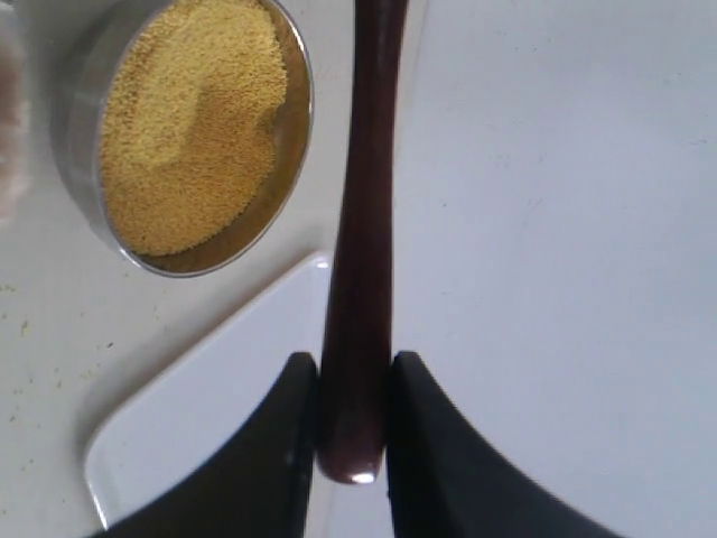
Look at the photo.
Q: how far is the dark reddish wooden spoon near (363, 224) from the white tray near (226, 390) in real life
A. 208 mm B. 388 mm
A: B
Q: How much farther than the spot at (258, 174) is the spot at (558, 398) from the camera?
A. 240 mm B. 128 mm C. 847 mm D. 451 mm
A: A
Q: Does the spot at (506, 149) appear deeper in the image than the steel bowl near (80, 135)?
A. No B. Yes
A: B
